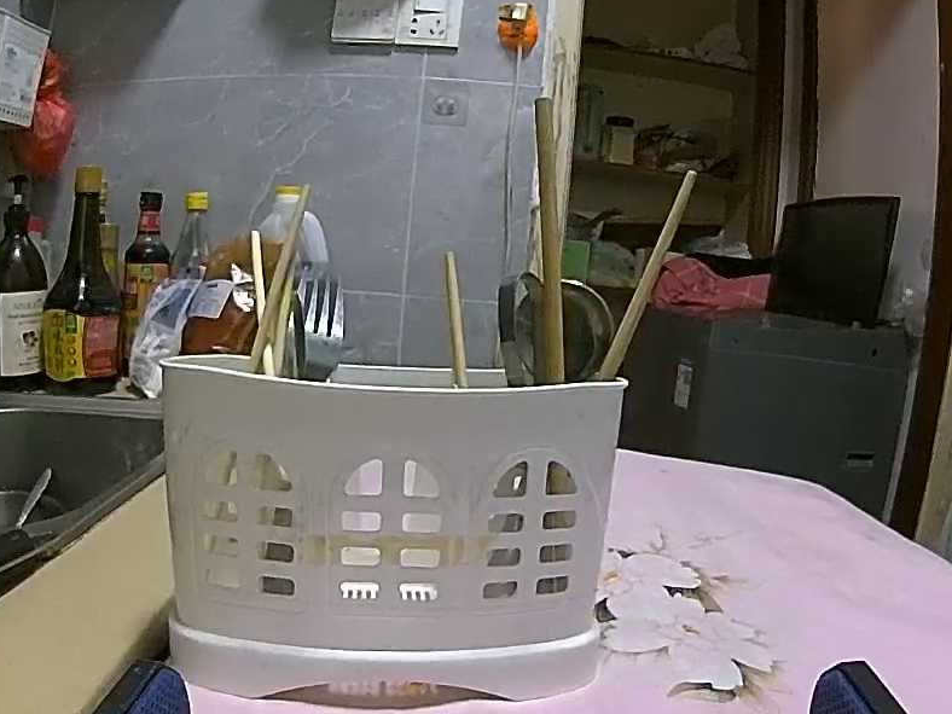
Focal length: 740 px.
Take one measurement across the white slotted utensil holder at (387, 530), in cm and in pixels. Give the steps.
Real size ≈ 17.6 cm
Edge pixels: (168, 512), (607, 518)
Size in the image = √((607 − 168)² + (518 − 512)²) = 439 px
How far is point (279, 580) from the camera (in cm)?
26.9
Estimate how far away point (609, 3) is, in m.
2.038
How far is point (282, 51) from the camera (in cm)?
86.5
